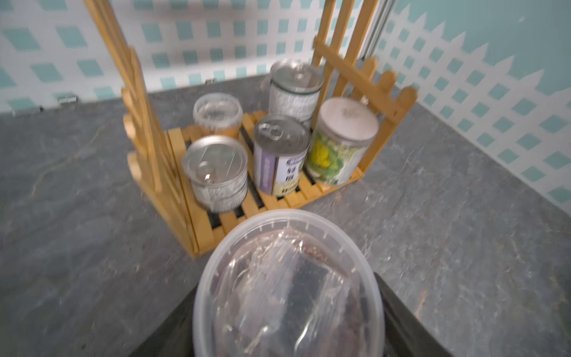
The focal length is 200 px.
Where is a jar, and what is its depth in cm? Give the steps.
Location: (346, 130)
Opposite edges: (313, 133), (366, 150)
Apparent size = sqrt((366 - 313)**2 + (150 - 133)**2) = 56 px
True size ~ 7.6 cm
Distance from the camera = focal length * true size / apparent size = 200 * 7.6 / 56 = 27.1 cm
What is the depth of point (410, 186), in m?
0.381
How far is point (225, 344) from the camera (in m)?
0.066
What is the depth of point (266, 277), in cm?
7.8
